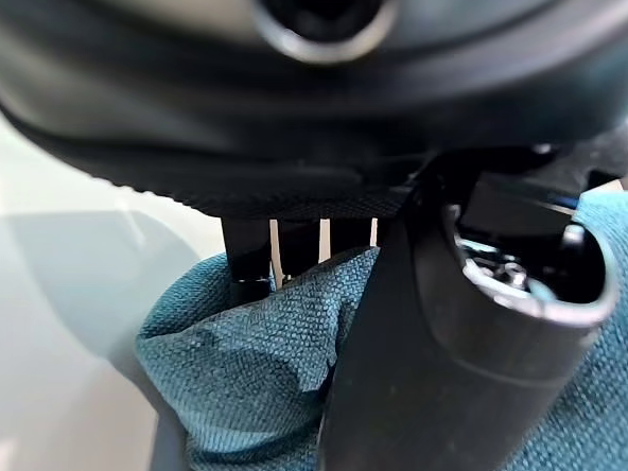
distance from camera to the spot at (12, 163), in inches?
5.4 inches
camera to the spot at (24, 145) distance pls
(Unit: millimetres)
142 millimetres
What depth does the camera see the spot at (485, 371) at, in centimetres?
5.8 centimetres
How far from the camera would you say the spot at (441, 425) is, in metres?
0.066 metres
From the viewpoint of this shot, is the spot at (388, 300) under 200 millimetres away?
yep
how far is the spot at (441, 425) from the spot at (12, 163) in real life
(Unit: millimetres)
178 millimetres
